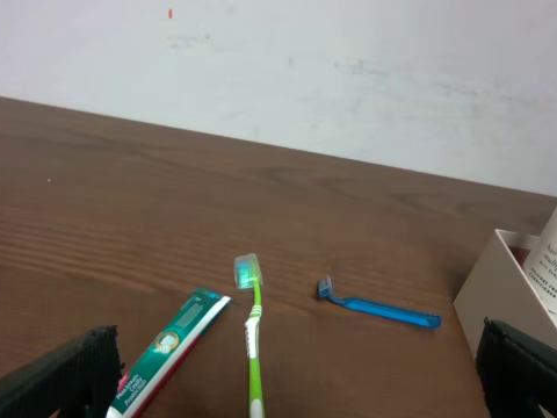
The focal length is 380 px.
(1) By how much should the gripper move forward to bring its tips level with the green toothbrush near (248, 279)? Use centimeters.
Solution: 20.2 cm
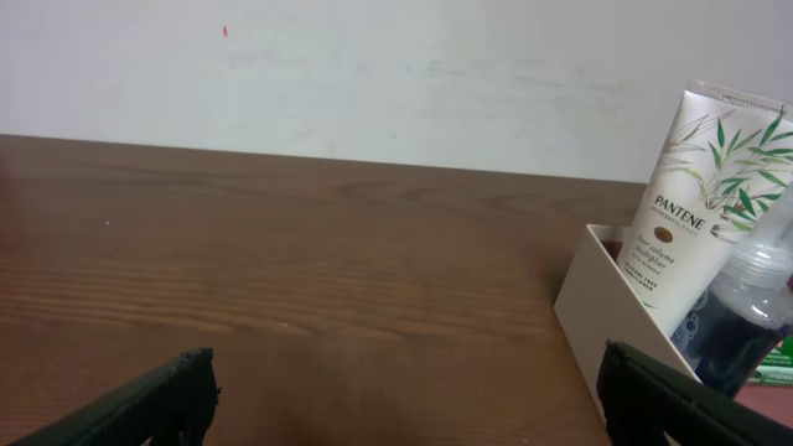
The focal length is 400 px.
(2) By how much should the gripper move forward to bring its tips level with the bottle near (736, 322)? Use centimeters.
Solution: 12.1 cm
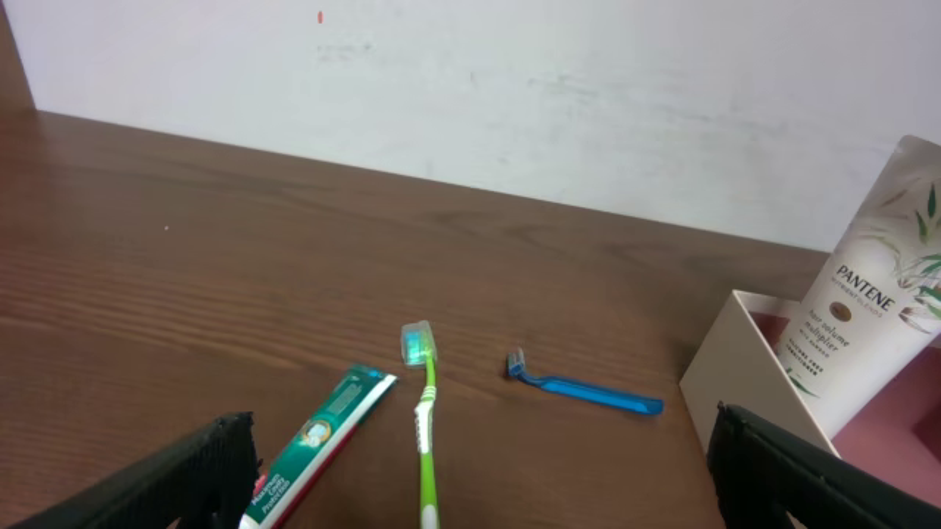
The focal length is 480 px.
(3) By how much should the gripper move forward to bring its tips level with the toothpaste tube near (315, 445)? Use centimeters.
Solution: 11.1 cm
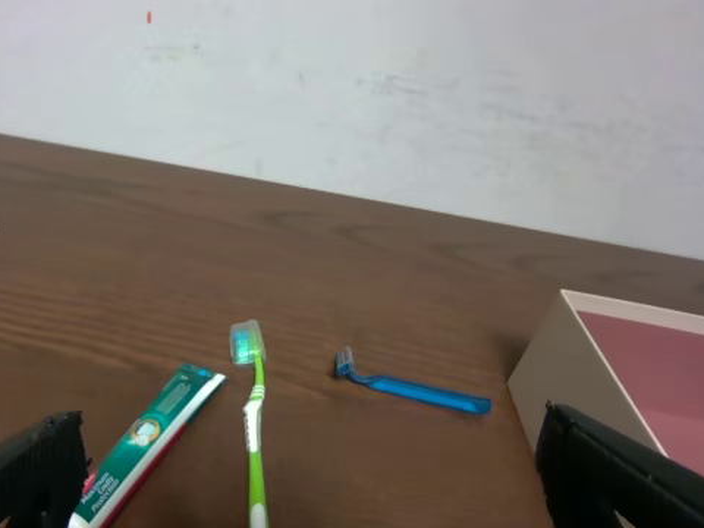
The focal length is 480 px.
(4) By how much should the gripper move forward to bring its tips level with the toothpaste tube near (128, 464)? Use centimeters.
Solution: 10.0 cm
